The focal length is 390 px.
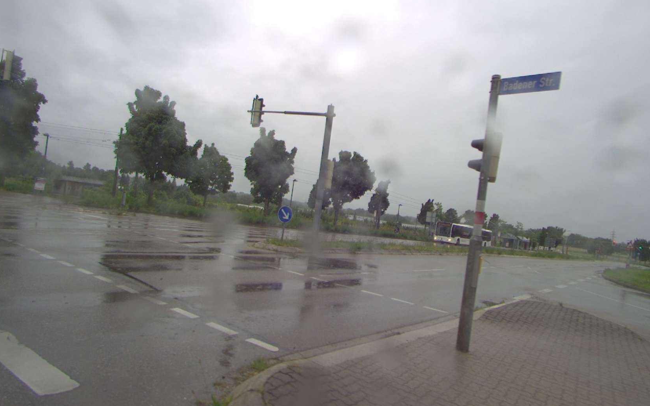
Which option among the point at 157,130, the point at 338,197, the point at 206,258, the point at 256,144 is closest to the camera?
the point at 206,258

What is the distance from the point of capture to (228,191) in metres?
52.8

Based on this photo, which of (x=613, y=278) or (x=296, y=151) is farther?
(x=296, y=151)

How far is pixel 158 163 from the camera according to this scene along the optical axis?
3322 centimetres

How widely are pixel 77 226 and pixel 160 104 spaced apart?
23.3m

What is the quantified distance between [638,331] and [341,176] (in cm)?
3844

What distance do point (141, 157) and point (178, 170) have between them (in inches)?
137

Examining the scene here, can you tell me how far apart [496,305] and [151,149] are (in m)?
28.8

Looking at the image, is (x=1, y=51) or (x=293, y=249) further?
(x=1, y=51)

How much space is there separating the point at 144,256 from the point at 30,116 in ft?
96.9

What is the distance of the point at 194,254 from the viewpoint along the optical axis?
1027cm

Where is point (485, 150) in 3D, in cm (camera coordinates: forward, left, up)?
(484, -204, 64)

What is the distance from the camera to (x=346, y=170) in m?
44.5

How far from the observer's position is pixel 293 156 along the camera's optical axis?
1572 inches

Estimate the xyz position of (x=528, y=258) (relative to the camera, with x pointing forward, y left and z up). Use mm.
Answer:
(35959, -19518, -5051)

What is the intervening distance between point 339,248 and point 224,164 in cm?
3910

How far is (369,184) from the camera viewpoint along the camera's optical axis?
4578cm

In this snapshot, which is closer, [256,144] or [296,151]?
[256,144]

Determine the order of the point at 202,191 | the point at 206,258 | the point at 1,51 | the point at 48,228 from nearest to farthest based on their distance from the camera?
the point at 206,258
the point at 48,228
the point at 1,51
the point at 202,191

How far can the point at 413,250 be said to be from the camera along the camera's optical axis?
65.5 feet

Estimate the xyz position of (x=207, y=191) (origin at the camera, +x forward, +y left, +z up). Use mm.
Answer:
(52522, 15618, 1448)

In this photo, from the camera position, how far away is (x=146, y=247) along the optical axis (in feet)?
34.3

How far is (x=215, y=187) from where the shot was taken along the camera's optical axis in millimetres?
53005
